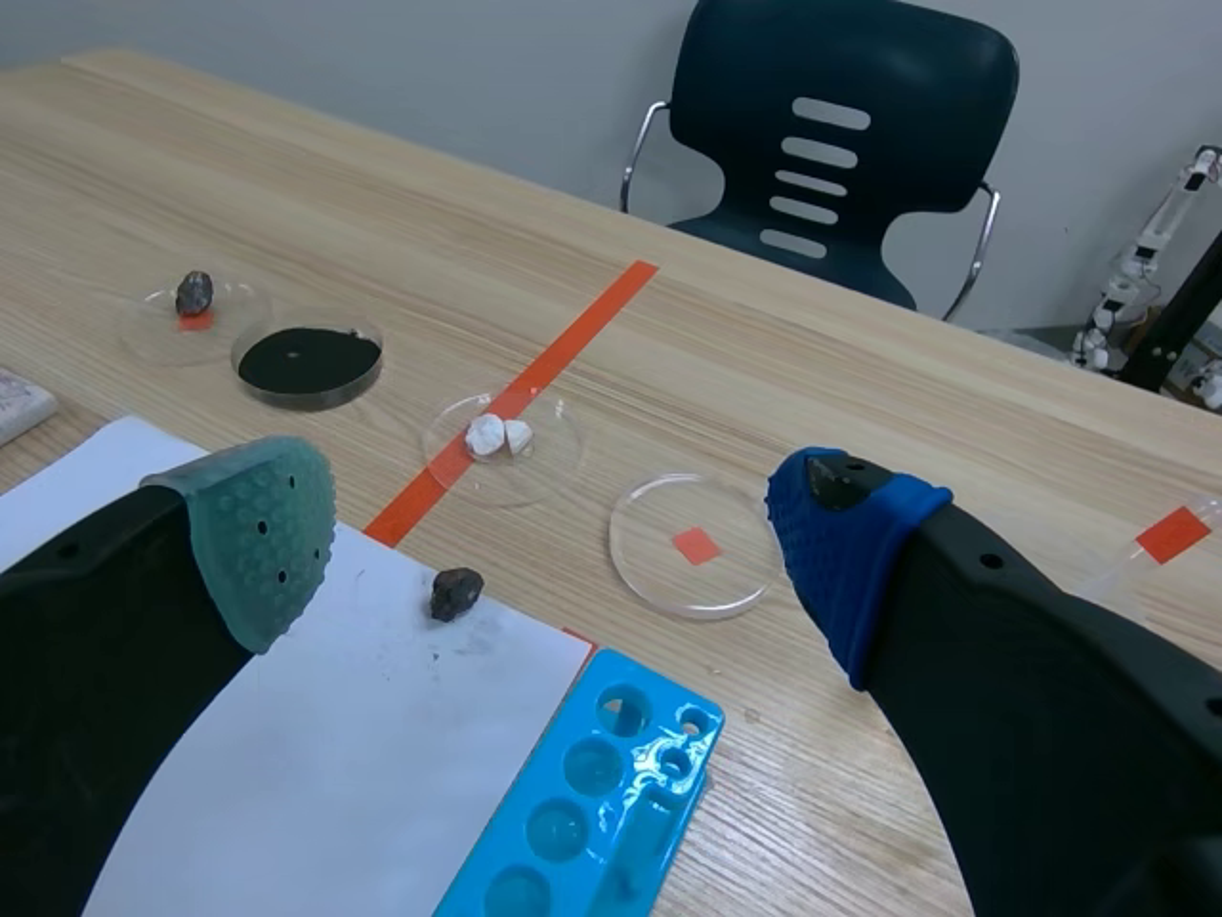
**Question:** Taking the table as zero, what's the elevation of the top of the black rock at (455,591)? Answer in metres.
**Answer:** 0.021

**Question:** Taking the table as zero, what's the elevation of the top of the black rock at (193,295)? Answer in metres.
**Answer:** 0.022

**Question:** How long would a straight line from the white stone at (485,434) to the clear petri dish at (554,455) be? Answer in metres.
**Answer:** 0.041

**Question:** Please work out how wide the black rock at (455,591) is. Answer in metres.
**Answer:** 0.022

